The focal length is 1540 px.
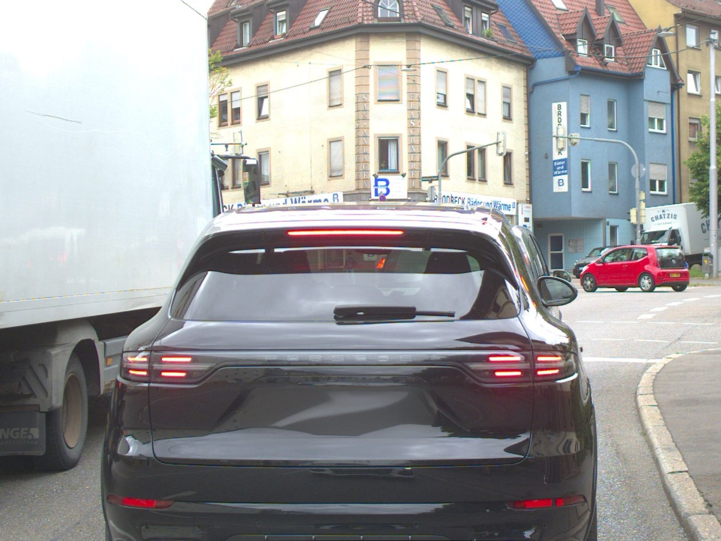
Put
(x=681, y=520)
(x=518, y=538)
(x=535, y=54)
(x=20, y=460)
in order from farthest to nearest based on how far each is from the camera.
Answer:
(x=535, y=54) > (x=20, y=460) > (x=681, y=520) > (x=518, y=538)

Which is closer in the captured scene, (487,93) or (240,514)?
(240,514)

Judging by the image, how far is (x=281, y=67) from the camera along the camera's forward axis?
74769 millimetres

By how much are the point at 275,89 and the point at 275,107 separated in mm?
929

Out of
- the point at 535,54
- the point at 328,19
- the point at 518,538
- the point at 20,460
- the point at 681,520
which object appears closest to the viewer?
the point at 518,538

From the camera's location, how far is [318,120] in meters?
72.3

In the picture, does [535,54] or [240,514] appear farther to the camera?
[535,54]

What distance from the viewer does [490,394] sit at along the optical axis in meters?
5.56

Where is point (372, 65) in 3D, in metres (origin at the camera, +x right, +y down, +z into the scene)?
(0.55, -9.13, 69.03)

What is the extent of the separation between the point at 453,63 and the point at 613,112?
1222 centimetres

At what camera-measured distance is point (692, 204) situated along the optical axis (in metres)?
76.2

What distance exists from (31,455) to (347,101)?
62.1 meters

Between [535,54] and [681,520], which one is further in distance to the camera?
[535,54]

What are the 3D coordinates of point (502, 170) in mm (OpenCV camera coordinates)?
(6903, -4839, 74935)

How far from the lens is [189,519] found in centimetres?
563

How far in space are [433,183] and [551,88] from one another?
12531mm

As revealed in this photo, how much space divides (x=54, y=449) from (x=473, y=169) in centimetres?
6375

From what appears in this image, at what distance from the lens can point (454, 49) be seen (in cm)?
7101

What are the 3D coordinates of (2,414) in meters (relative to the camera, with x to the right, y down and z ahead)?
(-2.08, 0.83, 8.99)

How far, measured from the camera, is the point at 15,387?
8900 millimetres

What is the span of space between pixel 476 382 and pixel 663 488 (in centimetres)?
389

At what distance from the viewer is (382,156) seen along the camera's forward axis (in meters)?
68.9

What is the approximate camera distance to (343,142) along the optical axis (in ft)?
232
